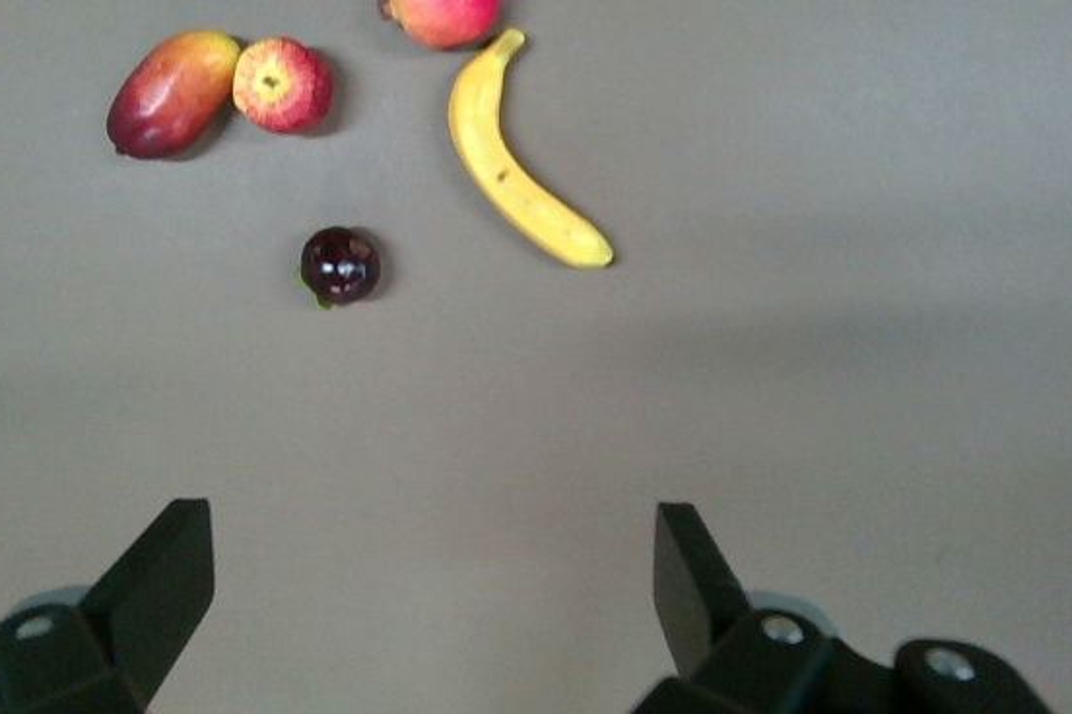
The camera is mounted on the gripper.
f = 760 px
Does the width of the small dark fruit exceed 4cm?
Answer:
Yes
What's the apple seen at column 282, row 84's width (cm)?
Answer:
It's about 7.1cm across.
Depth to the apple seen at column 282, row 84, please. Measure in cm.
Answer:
Depth: 53.5cm.
